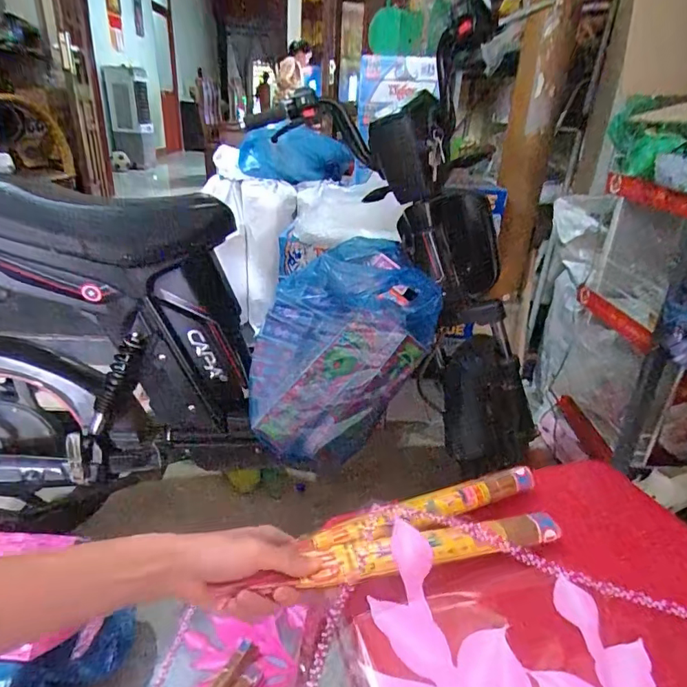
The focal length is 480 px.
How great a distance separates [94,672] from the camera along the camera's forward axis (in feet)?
2.562

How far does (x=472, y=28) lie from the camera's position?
90.5cm

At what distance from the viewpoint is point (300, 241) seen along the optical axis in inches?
54.74

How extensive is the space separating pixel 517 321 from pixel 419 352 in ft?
3.418

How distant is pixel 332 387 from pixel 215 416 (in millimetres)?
268

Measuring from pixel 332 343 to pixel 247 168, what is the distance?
46.64 inches

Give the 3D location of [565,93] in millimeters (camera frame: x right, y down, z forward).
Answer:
(831, -934, 1805)

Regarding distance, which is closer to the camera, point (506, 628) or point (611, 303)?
point (506, 628)

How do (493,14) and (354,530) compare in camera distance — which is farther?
(493,14)

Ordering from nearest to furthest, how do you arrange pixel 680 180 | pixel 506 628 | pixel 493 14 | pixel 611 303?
pixel 506 628
pixel 493 14
pixel 680 180
pixel 611 303

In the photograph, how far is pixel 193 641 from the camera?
923 millimetres

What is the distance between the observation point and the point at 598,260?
1.437 meters

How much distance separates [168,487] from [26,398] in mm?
450

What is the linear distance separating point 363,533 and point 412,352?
0.509 meters

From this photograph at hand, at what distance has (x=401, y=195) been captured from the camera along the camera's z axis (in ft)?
3.911

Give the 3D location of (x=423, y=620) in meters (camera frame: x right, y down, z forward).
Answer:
(0.076, 0.262, 0.453)

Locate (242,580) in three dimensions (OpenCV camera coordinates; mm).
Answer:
(-90, 213, 429)

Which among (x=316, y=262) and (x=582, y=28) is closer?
(x=316, y=262)

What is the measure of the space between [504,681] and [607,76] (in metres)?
2.023

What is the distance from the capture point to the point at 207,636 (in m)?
0.937

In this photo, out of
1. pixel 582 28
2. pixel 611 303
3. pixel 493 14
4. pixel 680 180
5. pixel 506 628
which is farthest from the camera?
pixel 582 28

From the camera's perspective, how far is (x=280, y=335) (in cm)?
96.2

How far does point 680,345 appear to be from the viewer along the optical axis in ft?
2.927
